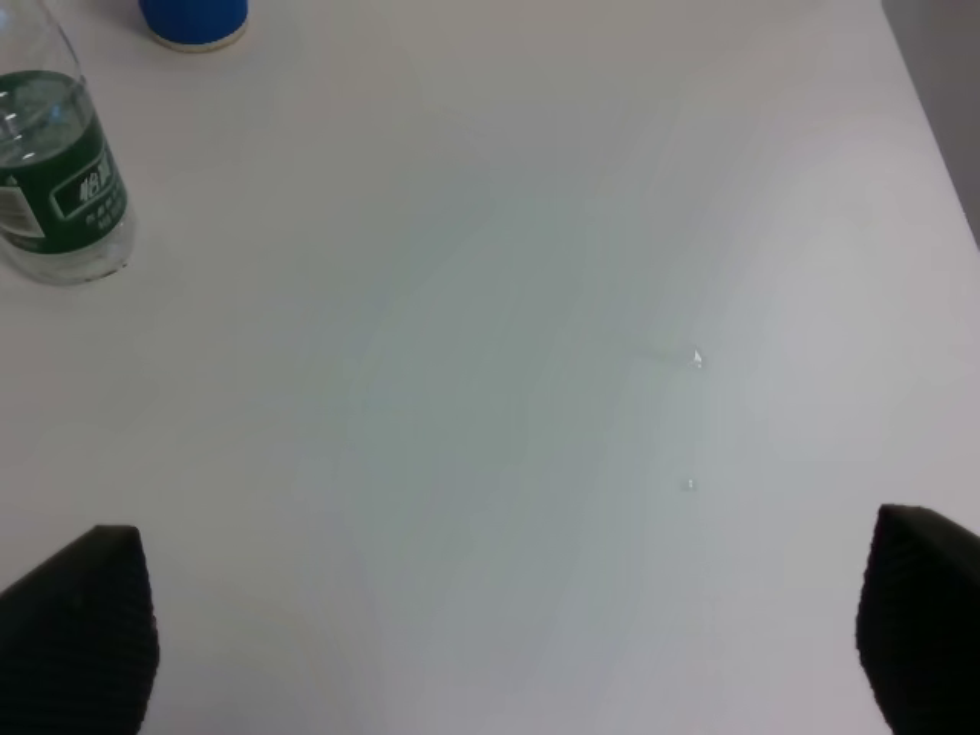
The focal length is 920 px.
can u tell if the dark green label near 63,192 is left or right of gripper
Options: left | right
left
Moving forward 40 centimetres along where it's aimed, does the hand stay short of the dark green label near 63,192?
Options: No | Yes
No
